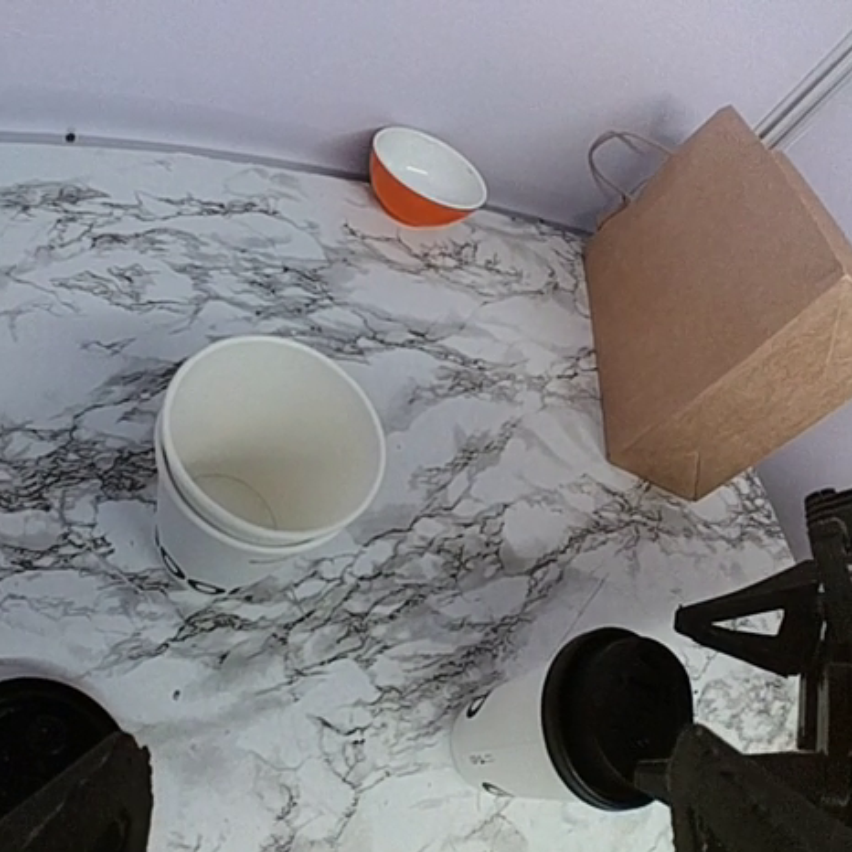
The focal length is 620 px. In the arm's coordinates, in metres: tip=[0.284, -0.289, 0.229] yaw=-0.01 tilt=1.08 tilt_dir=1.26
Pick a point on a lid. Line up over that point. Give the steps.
Lid: at (19, 732)
Spot straight below the gripper: (194, 781)
Offset right in the picture ≈ -0.086 m
Offset up in the picture ≈ 0.009 m
Picture right, in the arm's axes = (cos(yaw), sin(yaw)) = (cos(-0.01), sin(-0.01)) = (1.000, -0.010)
Picture up, in the arm's axes = (-sin(yaw), cos(yaw)) = (0.010, 1.000)
Move = offset right × picture right + offset up × picture up = -0.086 × (1.000, -0.010) + 0.009 × (0.010, 1.000) = (-0.086, 0.010) m
Target = tip + move = (0.284, -0.289) + (-0.086, 0.010) = (0.198, -0.279) m
Length of the move = √((-0.086)² + 0.010²) = 0.087 m
Lined up before moving (within 0.02 m)? 0.087 ≥ 0.02, so no
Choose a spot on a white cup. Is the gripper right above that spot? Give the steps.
White cup: at (275, 448)
Spot straight below the gripper: (194, 781)
Offset right in the picture ≈ 0.010 m
Offset up in the picture ≈ 0.154 m
Picture right, in the arm's axes = (cos(yaw), sin(yaw)) = (cos(-0.01), sin(-0.01)) = (1.000, -0.010)
Picture up, in the arm's axes = (-sin(yaw), cos(yaw)) = (0.010, 1.000)
Move = offset right × picture right + offset up × picture up = 0.010 × (1.000, -0.010) + 0.154 × (0.010, 1.000) = (0.012, 0.154) m
Target = tip + move = (0.284, -0.289) + (0.012, 0.154) = (0.296, -0.135) m
Length of the move = √(0.012² + 0.154²) = 0.154 m
Lined up (within 0.02 m)? 0.154 ≥ 0.02, so no
